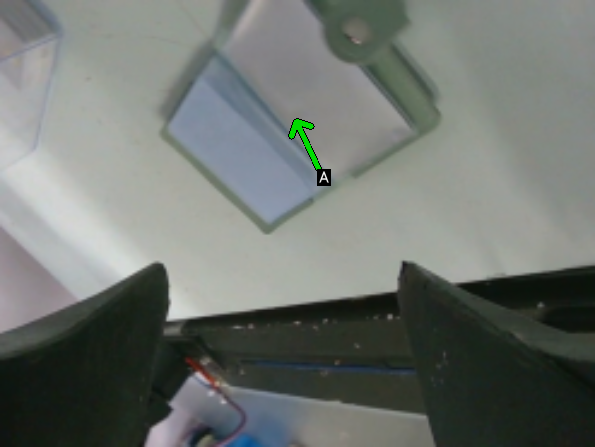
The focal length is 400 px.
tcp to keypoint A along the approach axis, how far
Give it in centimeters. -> 10 centimeters
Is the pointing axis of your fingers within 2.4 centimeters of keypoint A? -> yes
